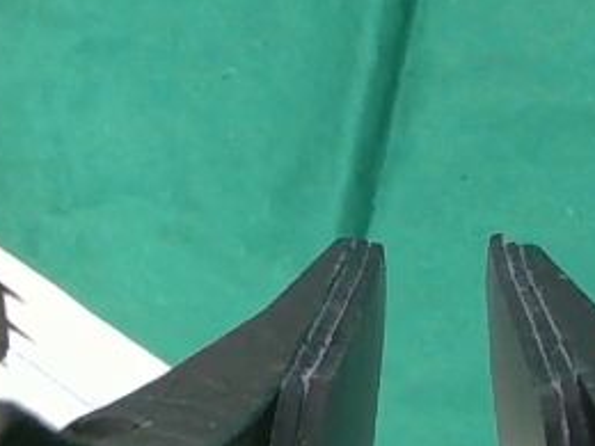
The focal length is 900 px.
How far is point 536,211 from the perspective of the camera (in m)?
0.283

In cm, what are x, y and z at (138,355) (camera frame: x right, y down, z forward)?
(-7.9, 6.7, 48.9)

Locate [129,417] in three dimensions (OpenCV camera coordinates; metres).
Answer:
(-0.013, 0.016, 0.078)

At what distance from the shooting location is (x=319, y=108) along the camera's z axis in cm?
32.0

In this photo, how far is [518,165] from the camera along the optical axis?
278 millimetres

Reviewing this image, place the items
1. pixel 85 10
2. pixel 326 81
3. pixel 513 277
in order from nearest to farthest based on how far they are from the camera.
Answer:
pixel 513 277 < pixel 326 81 < pixel 85 10

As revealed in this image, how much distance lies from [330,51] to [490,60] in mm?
61

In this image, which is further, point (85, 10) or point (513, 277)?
point (85, 10)

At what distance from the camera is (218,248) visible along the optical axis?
39.8 cm

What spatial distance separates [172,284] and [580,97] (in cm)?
23.7

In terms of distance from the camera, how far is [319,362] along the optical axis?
0.309 feet

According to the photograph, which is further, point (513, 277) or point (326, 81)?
point (326, 81)

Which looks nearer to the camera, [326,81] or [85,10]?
[326,81]

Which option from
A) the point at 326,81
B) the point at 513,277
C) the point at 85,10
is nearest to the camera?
the point at 513,277

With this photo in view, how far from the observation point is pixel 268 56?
0.323 metres

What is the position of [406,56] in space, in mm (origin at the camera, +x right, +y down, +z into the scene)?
(35, -53, 285)

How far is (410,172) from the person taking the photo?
30.8 centimetres

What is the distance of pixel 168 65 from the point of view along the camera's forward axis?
0.360m

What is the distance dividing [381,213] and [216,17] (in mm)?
93

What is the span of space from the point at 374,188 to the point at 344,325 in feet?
0.724

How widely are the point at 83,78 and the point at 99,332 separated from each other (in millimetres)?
157

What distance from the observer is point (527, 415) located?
95 millimetres

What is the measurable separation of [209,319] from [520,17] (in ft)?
0.753
